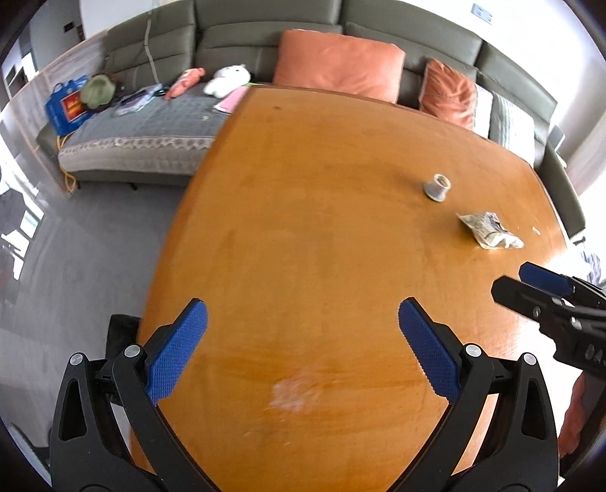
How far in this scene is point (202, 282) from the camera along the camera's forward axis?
19.8 cm

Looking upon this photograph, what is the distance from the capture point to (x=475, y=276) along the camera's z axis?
0.734 ft

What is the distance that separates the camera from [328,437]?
141mm

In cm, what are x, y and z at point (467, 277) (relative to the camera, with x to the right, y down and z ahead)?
(19.0, 4.2, 22.3)

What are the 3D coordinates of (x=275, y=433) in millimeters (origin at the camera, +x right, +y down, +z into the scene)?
(-23, 154, 140)

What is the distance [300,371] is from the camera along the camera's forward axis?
0.169 metres

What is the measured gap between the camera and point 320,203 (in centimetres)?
25.2

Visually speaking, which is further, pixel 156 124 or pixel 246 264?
pixel 156 124

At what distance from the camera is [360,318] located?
0.195 metres

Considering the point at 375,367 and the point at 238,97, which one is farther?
the point at 238,97

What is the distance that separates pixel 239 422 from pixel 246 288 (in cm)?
12.0

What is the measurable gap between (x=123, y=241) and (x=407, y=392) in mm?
1286

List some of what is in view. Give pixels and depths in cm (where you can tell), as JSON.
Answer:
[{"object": "grey-green sofa", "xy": [265, 49], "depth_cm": 81.6}, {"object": "black trash bin", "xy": [119, 332], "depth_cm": 57.1}, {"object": "blue bag", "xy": [67, 108]}]

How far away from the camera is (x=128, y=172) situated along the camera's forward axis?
814mm

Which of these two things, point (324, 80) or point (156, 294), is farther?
point (324, 80)

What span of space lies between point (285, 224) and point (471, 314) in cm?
22.8

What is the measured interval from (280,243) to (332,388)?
14.0cm

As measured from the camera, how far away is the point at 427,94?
0.801 m
